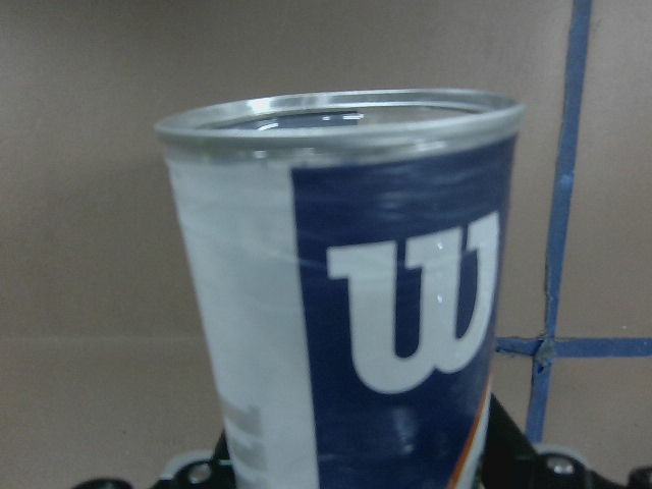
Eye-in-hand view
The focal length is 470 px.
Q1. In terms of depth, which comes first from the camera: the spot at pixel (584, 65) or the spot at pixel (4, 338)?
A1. The spot at pixel (4, 338) is closer to the camera.

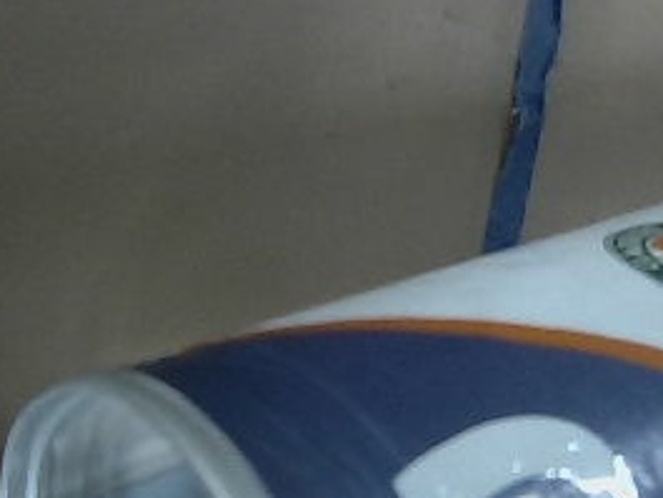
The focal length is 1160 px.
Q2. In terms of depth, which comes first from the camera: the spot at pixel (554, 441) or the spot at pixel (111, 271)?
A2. The spot at pixel (554, 441) is closer to the camera.

